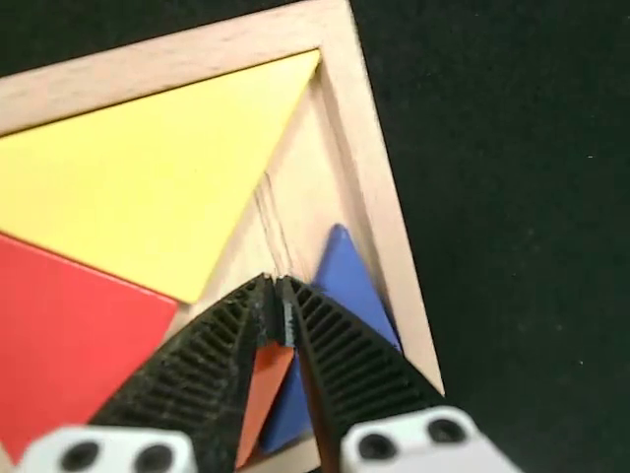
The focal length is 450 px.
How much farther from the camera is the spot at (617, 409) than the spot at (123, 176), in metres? That's about 0.089 m.
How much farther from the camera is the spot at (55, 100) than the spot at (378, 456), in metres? That's about 0.025 m.
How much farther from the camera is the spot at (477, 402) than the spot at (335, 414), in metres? That's about 0.085 m.
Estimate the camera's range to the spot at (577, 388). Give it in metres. 0.187 m, roughly.
